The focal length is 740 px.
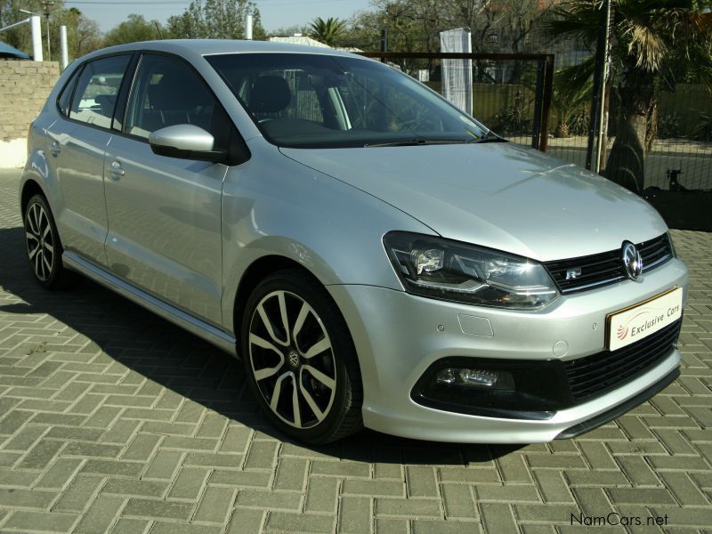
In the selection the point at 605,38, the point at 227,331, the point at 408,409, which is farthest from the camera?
the point at 605,38

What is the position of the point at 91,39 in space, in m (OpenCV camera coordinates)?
(-25.27, -21.70, 70.50)

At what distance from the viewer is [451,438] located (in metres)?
2.83

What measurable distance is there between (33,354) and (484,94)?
613cm

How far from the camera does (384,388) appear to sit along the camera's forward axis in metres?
2.80

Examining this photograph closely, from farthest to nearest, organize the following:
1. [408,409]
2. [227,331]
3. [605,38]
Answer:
[605,38] > [227,331] > [408,409]

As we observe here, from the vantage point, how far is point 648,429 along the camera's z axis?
11.4ft

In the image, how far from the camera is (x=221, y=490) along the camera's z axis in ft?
9.50

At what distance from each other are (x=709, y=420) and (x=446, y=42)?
32.9 feet

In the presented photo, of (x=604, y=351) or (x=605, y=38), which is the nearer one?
(x=604, y=351)

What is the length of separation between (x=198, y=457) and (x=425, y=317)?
1219mm

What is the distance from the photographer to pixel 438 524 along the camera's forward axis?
270 cm

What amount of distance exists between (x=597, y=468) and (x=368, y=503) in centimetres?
101

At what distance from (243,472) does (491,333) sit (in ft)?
3.91

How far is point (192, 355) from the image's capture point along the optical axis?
4.35 meters

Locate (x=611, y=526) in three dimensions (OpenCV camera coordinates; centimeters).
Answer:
(94, 95, 270)

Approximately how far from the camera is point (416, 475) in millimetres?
3041

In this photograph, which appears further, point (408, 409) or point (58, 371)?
point (58, 371)

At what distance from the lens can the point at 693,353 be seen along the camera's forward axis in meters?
4.48

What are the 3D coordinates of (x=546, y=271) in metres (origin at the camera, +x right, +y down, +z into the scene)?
(0.69, 0.02, 2.70)

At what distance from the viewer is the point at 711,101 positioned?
834 centimetres

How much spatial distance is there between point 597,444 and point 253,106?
2.25 m
